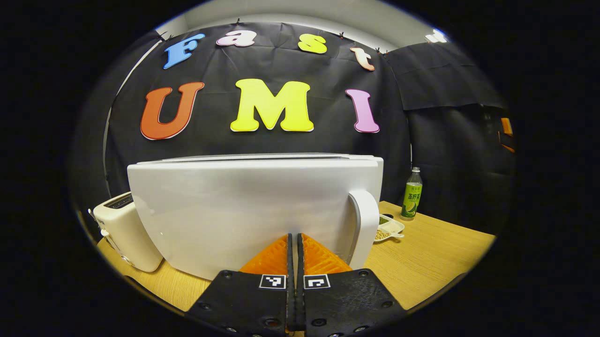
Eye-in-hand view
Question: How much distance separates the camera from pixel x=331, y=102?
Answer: 63 centimeters

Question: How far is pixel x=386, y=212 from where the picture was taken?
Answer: 48 centimeters

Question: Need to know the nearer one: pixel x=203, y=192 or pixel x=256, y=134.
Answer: pixel x=203, y=192

